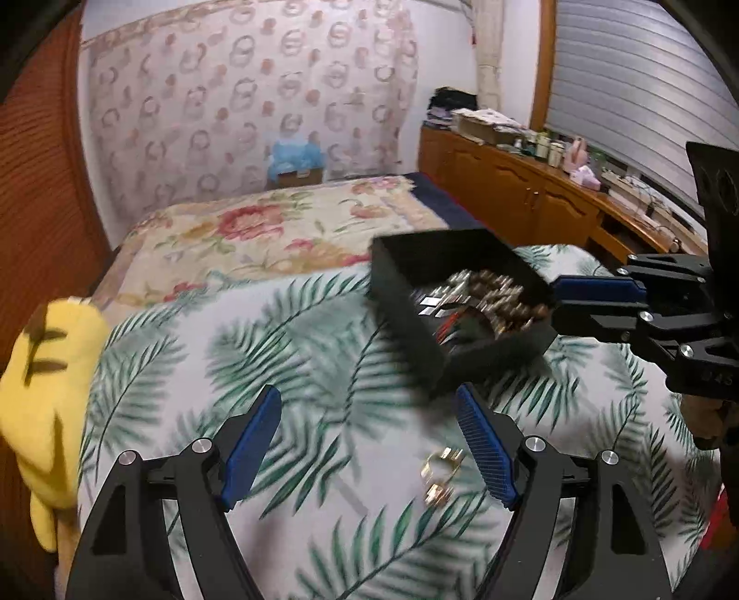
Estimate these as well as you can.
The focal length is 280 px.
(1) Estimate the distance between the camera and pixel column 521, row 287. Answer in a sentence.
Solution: The range from the camera to pixel column 521, row 287 is 234 mm.
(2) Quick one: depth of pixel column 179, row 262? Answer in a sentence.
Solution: The distance between the lens and pixel column 179, row 262 is 759 mm.
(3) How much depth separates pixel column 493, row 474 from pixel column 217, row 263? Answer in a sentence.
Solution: Compared with pixel column 493, row 474, pixel column 217, row 263 is farther from the lens by 691 mm.
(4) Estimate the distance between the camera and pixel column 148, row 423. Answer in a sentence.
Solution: The photo places pixel column 148, row 423 at a depth of 154 mm.
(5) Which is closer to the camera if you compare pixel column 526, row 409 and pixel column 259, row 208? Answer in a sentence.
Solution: For pixel column 526, row 409 versus pixel column 259, row 208, closer to the camera is pixel column 526, row 409.
